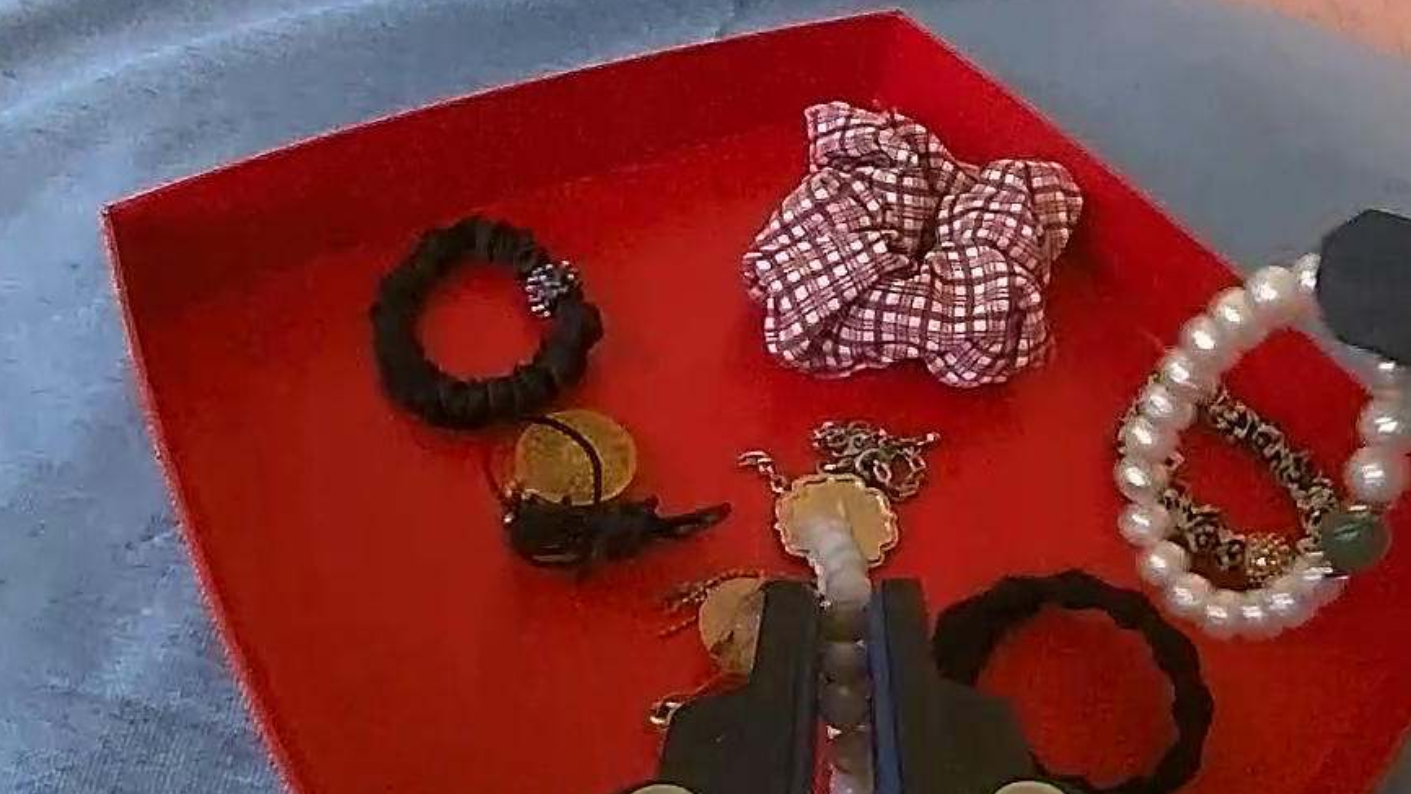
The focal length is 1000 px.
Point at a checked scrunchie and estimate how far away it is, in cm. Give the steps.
Position in the image: (919, 266)
Endpoints: (765, 223), (1047, 292)
Apparent size = √((1047 - 765)² + (292 - 223)²) = 290 px
True size ≈ 6.7 cm
Depth = focal length · true size / apparent size = 1000 · 6.7 / 290 = 23.1 cm
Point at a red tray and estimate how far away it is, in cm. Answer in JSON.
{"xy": [251, 307], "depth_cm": 20.2}
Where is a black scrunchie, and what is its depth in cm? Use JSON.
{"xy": [487, 323], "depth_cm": 21.8}
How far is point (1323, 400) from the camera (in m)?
0.23
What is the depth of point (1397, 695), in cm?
18.0
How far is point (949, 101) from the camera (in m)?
0.30
